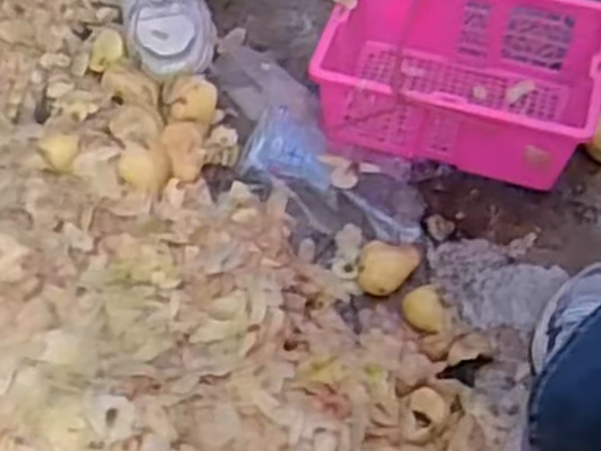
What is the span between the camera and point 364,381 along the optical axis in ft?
2.805

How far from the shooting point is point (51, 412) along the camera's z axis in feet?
2.424

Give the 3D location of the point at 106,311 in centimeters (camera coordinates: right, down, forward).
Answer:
(-17.7, 7.9, 87.8)

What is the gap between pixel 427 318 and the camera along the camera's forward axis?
93.6 centimetres

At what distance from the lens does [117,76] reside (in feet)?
3.693

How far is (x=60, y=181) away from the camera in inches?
40.90

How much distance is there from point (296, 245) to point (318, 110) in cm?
15.7

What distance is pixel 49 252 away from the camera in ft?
3.004

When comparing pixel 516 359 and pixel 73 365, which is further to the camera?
pixel 516 359

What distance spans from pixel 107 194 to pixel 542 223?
17.87 inches

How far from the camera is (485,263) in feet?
3.257

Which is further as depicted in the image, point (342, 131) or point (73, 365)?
point (342, 131)

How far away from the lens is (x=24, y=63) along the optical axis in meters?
1.170

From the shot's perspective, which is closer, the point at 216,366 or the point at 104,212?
the point at 216,366

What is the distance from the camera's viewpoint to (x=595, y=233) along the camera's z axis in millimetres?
1002

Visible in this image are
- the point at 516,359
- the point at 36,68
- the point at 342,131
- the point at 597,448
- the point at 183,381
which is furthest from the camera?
the point at 36,68

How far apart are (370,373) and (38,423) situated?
291mm

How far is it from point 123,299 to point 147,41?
374 mm

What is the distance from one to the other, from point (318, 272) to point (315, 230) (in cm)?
6.1

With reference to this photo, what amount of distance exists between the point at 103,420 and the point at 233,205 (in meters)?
0.357

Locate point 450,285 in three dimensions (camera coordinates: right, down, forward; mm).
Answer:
(151, 60, 978)

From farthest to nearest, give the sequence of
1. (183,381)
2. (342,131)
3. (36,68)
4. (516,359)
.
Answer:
(36,68)
(342,131)
(516,359)
(183,381)

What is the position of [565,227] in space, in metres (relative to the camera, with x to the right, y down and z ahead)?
(0.273, 0.002, 1.011)
